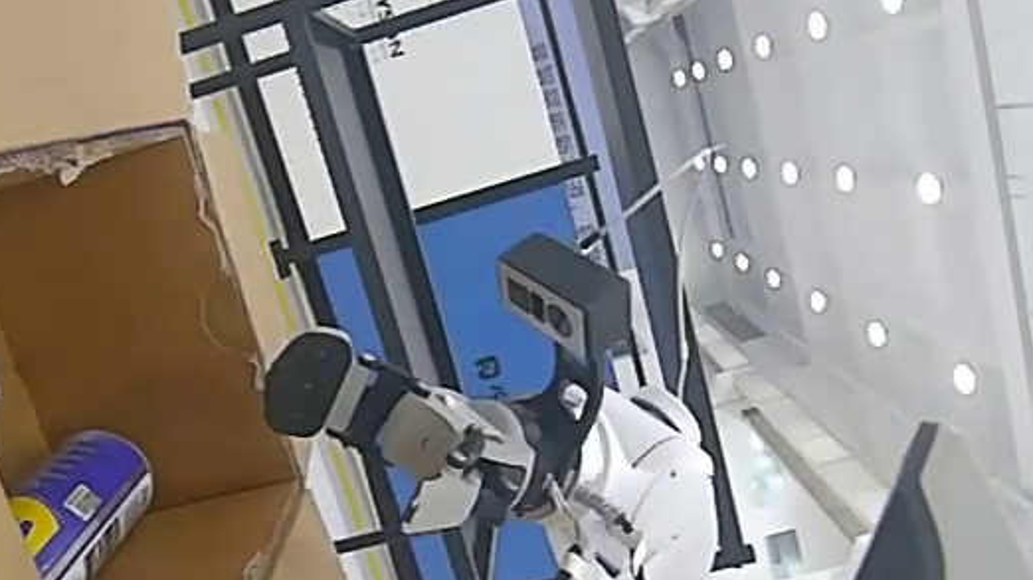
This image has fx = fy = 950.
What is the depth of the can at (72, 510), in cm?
51.3
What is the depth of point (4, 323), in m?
0.586
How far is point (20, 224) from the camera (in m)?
0.569
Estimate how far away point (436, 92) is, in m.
3.164
